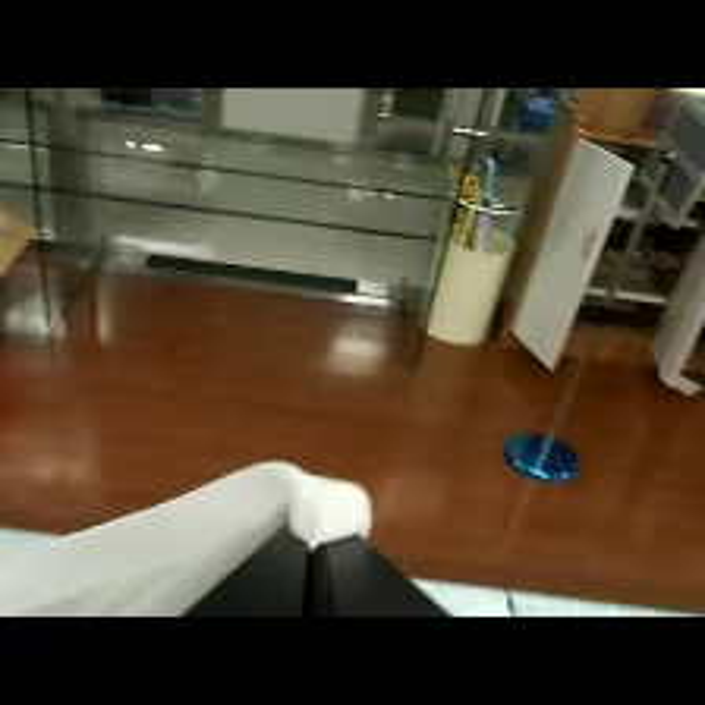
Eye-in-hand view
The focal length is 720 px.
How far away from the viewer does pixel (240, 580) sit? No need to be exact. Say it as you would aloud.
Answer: fifteen centimetres
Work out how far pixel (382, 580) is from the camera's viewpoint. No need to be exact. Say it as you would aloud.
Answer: fifteen centimetres
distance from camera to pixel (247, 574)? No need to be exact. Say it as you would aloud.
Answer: fifteen centimetres
